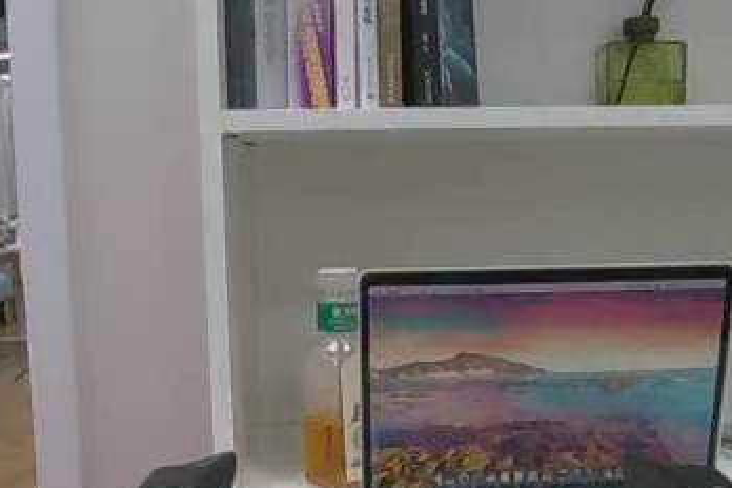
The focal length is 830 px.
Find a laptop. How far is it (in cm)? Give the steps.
Position in the image: (543, 404)
Edge pixels: (363, 390), (722, 385)
Size in the image = √((722 − 363)² + (390 − 385)²) = 359 px
Physical size ≈ 28.4 cm
Depth = focal length × physical size ÷ size in the image = 830 × 28.4 ÷ 359 = 65.7 cm
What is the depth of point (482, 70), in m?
0.914
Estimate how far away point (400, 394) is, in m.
0.638
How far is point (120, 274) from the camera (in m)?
0.925
